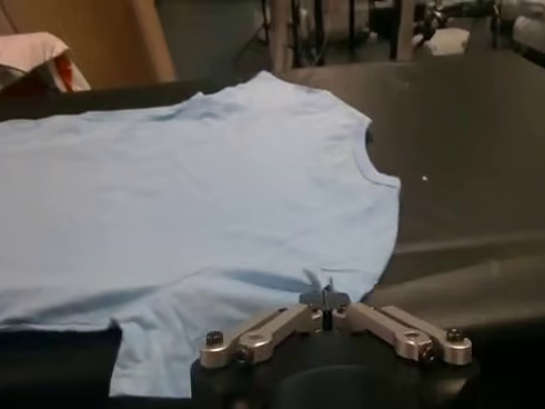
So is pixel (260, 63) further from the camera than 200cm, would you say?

yes

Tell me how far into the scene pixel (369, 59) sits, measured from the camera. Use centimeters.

Depth: 310.3cm.

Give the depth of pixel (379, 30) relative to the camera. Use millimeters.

That's 3603mm.

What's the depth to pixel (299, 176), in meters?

The camera is 0.421m from pixel (299, 176).

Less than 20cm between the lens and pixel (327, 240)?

no

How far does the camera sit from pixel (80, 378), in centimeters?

27.1cm from the camera.

